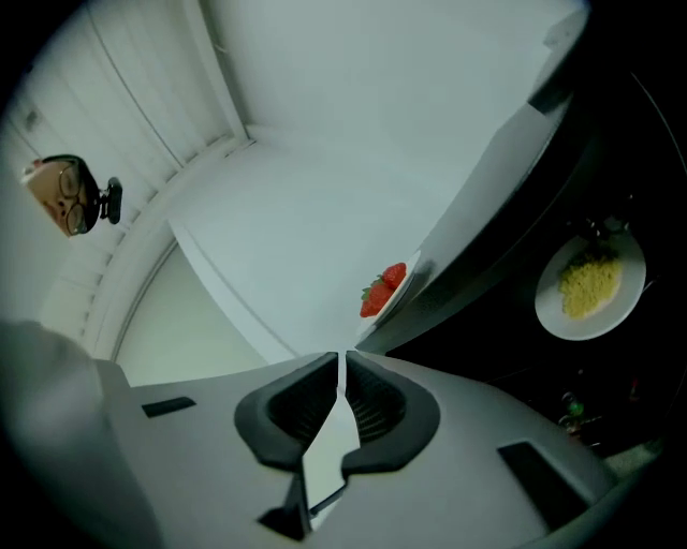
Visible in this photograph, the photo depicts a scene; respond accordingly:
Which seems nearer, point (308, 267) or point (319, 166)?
point (308, 267)

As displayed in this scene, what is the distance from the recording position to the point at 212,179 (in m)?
1.079

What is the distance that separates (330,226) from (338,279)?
0.883 feet

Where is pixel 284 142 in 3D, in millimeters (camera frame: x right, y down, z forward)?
(-457, -1014, 1021)

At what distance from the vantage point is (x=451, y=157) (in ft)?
1.651

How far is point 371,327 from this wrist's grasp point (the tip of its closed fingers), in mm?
97

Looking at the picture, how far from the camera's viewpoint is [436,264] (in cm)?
13.5

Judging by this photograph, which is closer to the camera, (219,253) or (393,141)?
(393,141)

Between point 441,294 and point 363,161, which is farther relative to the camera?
point 363,161

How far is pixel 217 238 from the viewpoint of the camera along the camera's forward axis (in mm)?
836

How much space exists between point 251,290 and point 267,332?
0.719 ft

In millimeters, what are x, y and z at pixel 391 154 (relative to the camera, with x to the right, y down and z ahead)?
(229, -571, 672)

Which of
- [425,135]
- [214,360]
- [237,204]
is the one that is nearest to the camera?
[425,135]

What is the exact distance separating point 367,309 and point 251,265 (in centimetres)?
72.6

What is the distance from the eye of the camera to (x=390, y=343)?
184 millimetres

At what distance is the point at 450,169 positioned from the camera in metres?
0.546

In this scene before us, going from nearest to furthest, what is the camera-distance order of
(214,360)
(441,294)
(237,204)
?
(441,294) → (214,360) → (237,204)

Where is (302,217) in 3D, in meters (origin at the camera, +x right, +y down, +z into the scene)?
(-0.217, -0.288, 0.807)

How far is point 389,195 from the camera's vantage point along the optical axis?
793 mm

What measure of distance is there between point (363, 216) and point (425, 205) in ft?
1.057

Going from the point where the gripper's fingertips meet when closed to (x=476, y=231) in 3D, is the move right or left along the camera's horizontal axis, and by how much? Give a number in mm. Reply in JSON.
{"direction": "right", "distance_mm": 93}

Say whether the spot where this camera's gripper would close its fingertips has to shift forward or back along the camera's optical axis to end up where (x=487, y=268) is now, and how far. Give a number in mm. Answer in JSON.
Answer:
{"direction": "back", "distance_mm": 22}

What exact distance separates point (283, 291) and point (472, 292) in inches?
27.06

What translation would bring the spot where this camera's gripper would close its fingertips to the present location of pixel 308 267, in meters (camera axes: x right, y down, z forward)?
(-0.150, -0.075, 0.604)

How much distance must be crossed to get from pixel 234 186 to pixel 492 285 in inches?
56.56

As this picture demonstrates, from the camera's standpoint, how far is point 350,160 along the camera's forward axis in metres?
0.840

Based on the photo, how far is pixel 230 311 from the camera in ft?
2.190
